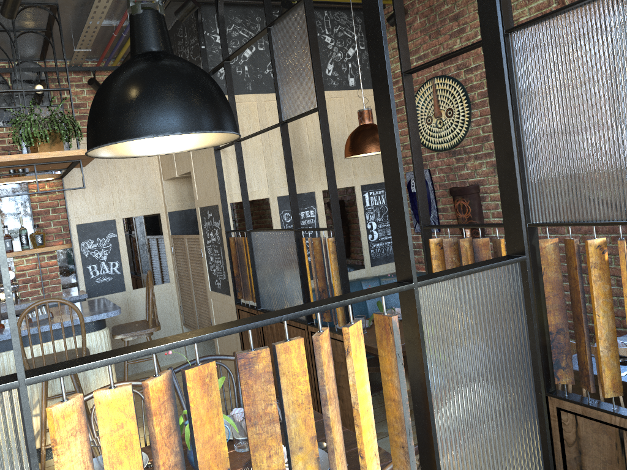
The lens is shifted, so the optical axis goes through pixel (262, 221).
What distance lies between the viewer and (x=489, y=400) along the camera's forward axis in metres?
1.18

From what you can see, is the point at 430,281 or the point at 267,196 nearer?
the point at 430,281

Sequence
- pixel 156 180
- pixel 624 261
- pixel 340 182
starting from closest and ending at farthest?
pixel 624 261
pixel 340 182
pixel 156 180

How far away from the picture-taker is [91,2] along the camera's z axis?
4.16 meters

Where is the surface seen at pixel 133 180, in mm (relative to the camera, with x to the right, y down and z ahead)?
(-1373, -430, 5761)

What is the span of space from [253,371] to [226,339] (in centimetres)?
388

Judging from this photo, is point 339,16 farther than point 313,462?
Yes

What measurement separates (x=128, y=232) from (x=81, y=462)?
504 centimetres

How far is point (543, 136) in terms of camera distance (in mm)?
1777

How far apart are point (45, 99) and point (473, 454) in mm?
5271

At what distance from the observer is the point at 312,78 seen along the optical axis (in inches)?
116

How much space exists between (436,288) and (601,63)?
3.22 ft

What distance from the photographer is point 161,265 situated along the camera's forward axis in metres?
5.87

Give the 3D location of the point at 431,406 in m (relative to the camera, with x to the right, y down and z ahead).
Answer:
(0.34, 0.37, 1.09)

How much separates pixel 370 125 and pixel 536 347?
272cm

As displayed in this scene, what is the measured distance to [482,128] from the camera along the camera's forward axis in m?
4.14

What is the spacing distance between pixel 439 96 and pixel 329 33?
3.89ft

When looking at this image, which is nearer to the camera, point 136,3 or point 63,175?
point 136,3

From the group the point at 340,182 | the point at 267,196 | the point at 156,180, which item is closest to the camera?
the point at 267,196

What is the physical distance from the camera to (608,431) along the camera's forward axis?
5.60ft

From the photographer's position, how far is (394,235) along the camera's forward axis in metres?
1.11

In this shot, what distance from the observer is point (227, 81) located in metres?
3.95

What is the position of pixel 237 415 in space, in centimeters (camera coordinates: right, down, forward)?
(-9, 74, 204)
